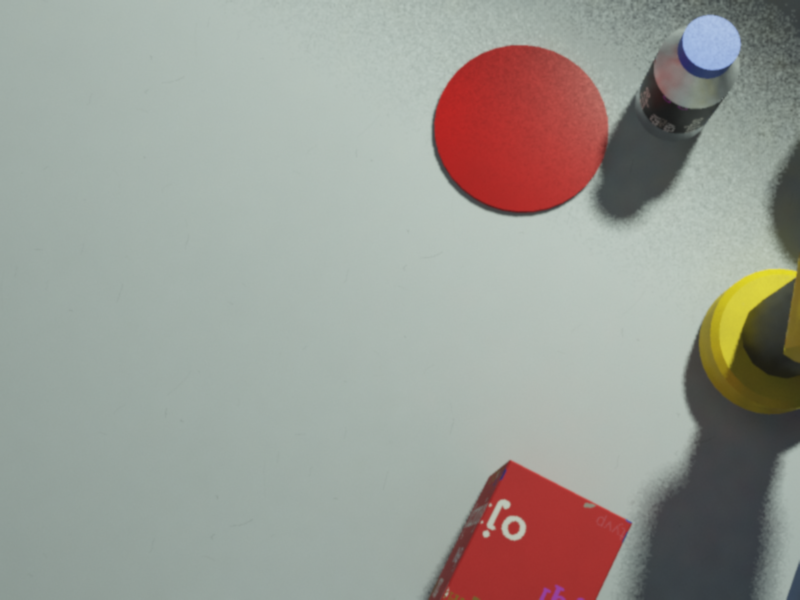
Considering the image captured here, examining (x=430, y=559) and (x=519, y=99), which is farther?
(x=519, y=99)

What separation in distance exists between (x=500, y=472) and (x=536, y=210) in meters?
0.192

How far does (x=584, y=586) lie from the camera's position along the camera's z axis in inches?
23.12

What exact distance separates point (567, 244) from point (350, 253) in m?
0.126

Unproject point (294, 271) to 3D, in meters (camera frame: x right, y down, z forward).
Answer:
(-0.061, -0.016, 0.755)

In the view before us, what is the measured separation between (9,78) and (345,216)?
0.217 m

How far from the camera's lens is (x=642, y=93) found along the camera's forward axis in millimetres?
751

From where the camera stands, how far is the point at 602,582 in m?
0.588

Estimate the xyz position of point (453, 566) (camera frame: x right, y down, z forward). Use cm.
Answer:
(2.5, 12.7, 62.1)

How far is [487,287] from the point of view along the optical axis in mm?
754

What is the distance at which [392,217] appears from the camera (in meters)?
0.762

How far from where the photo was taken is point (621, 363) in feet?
2.448

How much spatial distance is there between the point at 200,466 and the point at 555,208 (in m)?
0.252

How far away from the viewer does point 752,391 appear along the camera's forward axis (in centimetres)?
70.8

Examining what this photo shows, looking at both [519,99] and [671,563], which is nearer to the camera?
[671,563]

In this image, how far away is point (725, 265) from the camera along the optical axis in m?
0.757

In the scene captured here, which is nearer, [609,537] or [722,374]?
[609,537]
